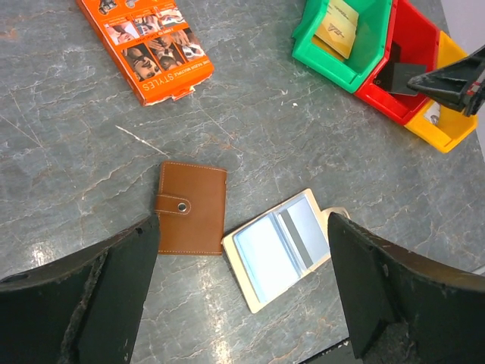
Is the green bin @ [349, 73] neither left of the centre nor in the exact middle of the photo? Answer: Yes.
Where should a highlight box go to cover the green bin @ [349, 73], right or left? Answer: Right.
